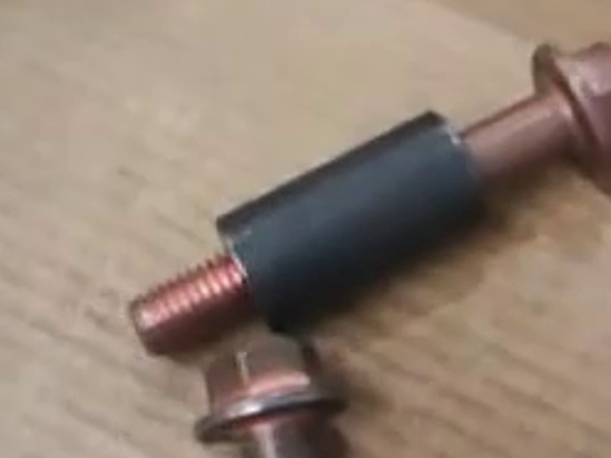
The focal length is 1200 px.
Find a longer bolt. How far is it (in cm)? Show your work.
Position in the image: (358, 217)
Edges: (358, 148), (412, 256)
Size in pixels = sqrt((412 - 358)**2 + (256 - 148)**2) = 121 px
Physical size ~ 1.6 cm
Distance from the camera = focal length * physical size / size in pixels = 1200 * 1.6 / 121 = 15.9 cm
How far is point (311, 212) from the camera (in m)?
0.159
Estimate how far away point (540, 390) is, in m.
0.166
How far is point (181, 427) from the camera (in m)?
0.167
